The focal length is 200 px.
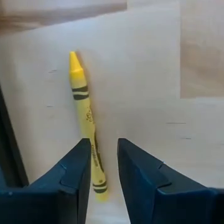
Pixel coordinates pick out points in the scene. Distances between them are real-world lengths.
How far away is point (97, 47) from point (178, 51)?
0.039m

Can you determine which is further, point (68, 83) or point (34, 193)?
point (68, 83)

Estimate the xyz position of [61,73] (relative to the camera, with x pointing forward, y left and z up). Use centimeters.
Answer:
(11.5, 3.0, 2.3)

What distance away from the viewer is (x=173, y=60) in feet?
0.327

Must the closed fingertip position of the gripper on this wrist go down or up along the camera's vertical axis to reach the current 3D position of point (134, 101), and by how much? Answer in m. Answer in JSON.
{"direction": "up", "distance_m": 0.026}

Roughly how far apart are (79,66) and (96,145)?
0.049 m

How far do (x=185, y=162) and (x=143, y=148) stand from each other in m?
0.023

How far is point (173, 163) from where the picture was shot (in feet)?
0.391

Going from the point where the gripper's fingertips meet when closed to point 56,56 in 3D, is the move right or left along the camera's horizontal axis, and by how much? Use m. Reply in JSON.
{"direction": "left", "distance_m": 0.028}

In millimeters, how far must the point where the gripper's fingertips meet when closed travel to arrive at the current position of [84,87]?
36

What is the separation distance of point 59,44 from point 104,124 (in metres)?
0.052

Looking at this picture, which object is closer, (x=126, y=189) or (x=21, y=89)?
(x=126, y=189)

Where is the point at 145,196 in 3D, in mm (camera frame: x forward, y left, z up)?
(68, -11, -28)

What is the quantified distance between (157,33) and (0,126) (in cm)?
11.2

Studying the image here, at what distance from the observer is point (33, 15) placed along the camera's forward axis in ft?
0.350

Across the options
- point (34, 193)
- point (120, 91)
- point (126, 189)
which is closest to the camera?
point (34, 193)

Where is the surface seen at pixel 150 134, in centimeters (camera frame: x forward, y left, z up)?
(11.6, -2.1, -1.2)

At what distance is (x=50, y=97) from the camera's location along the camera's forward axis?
123 mm

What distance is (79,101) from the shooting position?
11.4 cm

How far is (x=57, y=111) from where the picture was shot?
125 mm

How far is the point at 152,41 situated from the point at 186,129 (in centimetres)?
4.8

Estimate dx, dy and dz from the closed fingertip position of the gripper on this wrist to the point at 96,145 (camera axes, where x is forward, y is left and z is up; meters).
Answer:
(0.016, 0.006, -0.001)

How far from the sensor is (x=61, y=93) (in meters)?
0.120

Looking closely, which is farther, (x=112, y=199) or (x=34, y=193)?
(x=112, y=199)

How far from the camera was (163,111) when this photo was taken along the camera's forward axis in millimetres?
110

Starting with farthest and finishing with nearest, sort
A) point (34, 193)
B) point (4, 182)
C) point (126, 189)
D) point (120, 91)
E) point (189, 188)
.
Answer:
point (4, 182) → point (120, 91) → point (126, 189) → point (189, 188) → point (34, 193)

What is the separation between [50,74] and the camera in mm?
117
